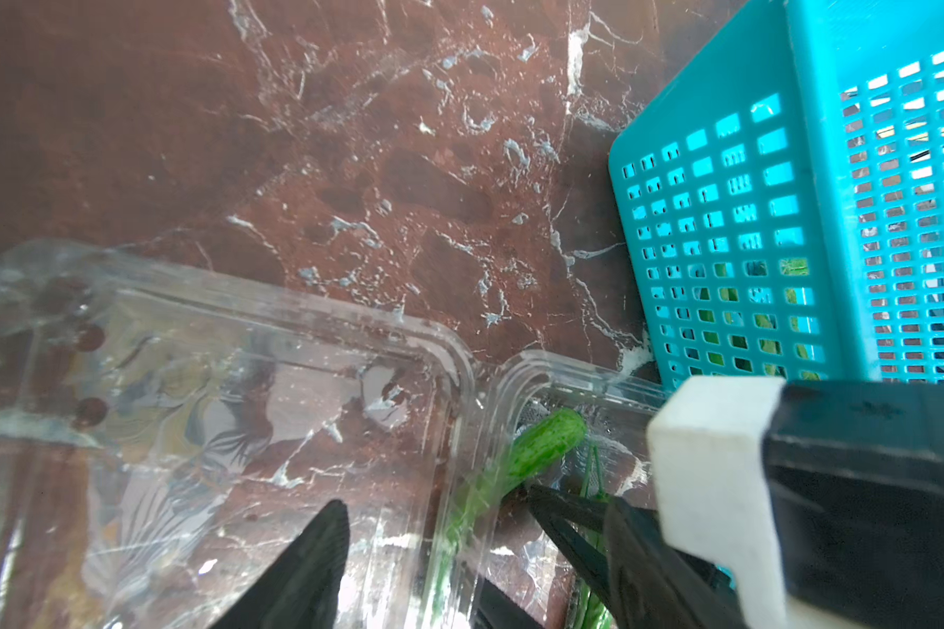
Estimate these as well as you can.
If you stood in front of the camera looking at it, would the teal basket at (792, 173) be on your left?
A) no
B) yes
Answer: B) yes
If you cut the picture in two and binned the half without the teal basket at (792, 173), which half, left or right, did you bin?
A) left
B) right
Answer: A) left
